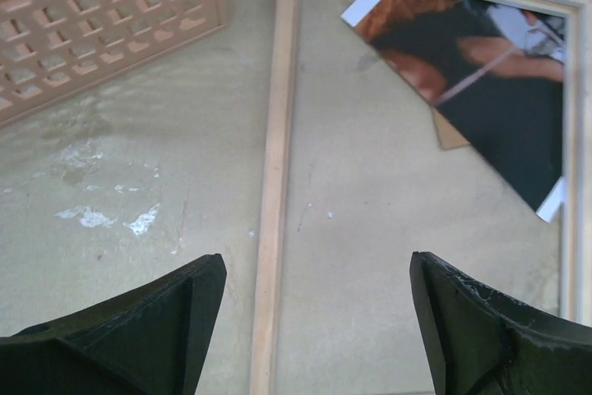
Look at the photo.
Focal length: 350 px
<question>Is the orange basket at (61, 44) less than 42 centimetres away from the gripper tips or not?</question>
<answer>yes</answer>
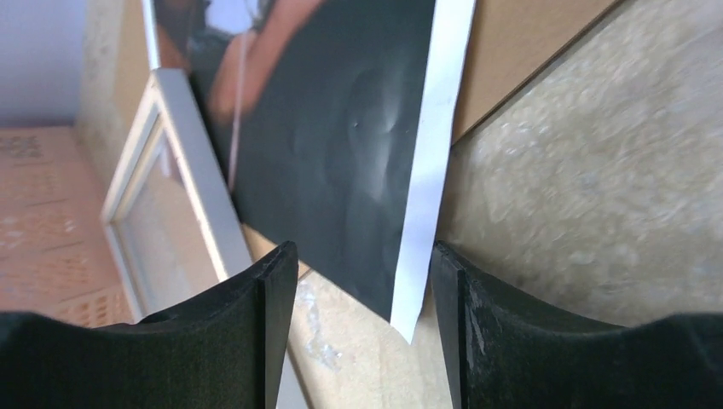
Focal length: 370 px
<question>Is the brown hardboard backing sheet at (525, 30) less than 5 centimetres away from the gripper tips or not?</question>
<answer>no</answer>
